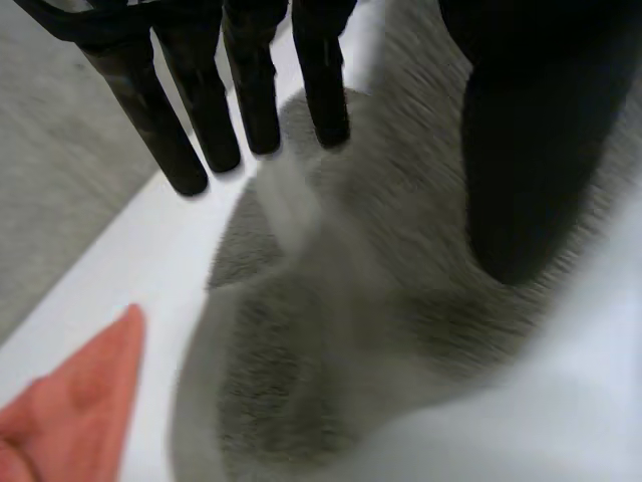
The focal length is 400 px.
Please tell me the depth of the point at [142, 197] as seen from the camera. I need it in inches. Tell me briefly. Close to 20.1 inches.
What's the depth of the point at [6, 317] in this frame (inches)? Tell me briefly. It's roughly 17.2 inches from the lens.
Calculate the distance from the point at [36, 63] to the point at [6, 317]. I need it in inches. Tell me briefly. Estimated: 11.5 inches.
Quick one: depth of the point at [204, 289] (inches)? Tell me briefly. 10.6 inches from the camera.
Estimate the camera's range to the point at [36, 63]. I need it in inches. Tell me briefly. 17.7 inches from the camera.
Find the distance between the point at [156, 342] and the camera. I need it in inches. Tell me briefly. The point at [156, 342] sits about 10.3 inches away.
